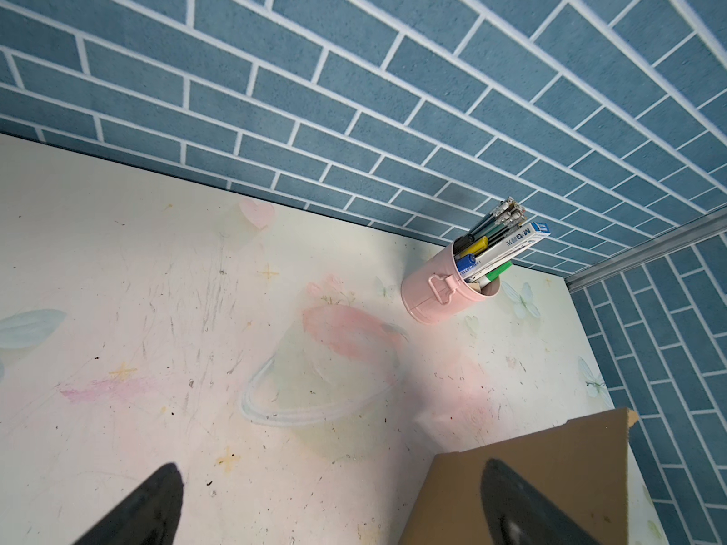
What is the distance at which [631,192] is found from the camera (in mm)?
611

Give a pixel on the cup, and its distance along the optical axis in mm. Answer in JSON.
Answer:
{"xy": [438, 292], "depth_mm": 476}

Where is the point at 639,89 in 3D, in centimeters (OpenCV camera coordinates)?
(32.9, -20.5, 43.2)

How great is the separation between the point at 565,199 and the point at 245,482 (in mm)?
656

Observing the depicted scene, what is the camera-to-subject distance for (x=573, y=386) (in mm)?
691

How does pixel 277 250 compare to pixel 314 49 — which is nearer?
pixel 314 49

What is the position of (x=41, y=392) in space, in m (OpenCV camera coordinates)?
(-0.299, 0.103, 0.243)

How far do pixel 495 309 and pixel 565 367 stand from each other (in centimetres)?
20.9

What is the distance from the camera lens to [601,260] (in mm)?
850

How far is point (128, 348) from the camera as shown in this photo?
0.968ft

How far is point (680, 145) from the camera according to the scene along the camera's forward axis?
529 mm

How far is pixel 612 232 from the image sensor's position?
0.731 meters

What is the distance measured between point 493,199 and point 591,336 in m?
0.554

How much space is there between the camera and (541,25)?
349 mm

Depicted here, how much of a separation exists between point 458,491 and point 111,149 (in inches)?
22.58

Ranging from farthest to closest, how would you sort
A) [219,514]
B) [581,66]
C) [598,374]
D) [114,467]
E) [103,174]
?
1. [598,374]
2. [581,66]
3. [103,174]
4. [219,514]
5. [114,467]

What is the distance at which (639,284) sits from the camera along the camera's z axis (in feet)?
2.667

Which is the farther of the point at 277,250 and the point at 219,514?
the point at 277,250
